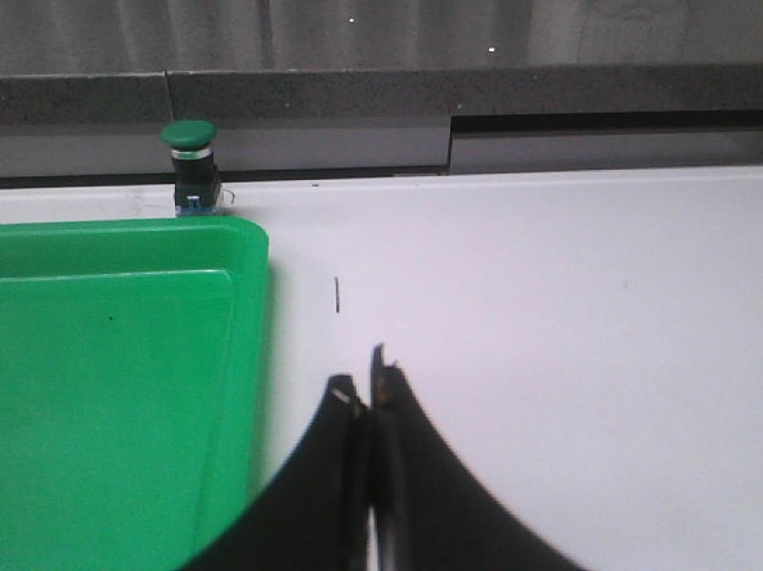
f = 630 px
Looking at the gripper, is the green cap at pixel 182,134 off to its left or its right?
Left
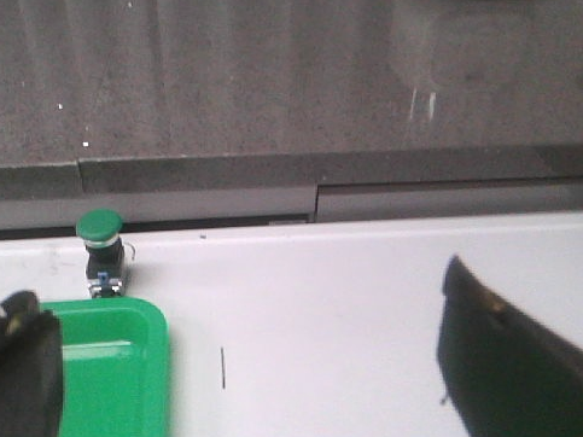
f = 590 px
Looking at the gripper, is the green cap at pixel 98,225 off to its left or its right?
Left
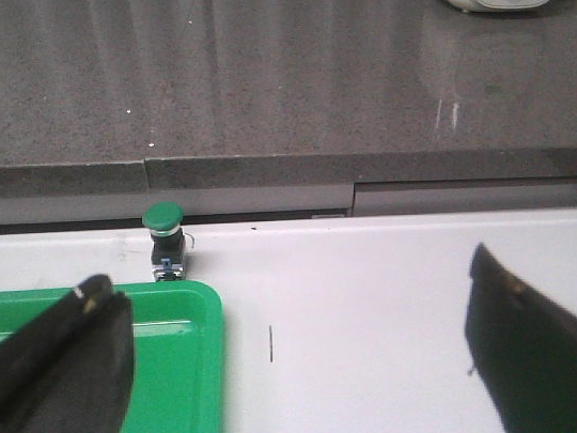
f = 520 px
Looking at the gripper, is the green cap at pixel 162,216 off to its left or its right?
Left
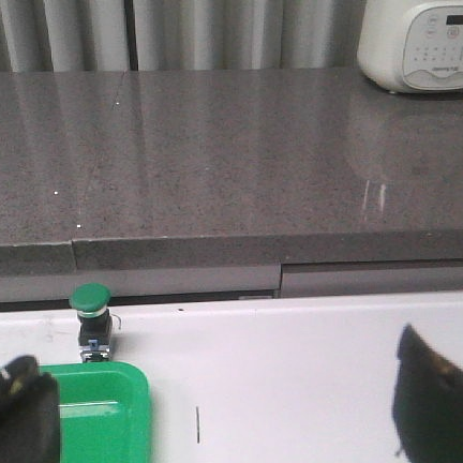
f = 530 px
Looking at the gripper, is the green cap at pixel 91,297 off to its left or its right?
Left
